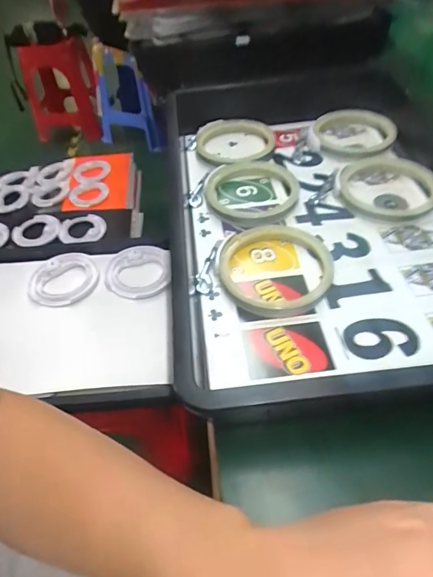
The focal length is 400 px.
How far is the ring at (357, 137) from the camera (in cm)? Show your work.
Edges: (310, 128), (396, 138)
Physical size ≈ 13.6 cm
Size in pixels = √((396 − 310)² + (138 − 128)²) = 87 px
Depth = focal length × physical size / size in pixels = 400 × 13.6 / 87 = 62.5 cm
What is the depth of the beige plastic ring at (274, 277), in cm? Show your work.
Edges: (213, 271), (334, 271)
Physical size ≈ 13.7 cm
Size in pixels = 334 − 213 = 121 px
Depth = focal length × physical size / size in pixels = 400 × 13.7 / 121 = 45.3 cm
